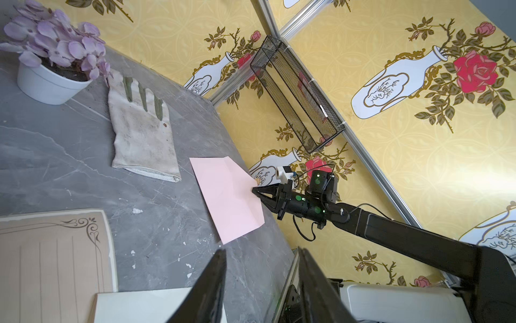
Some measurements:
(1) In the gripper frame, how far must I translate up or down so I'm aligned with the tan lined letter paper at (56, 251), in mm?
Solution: Down by 81 mm.
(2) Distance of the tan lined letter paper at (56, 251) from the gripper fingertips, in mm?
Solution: 237 mm.
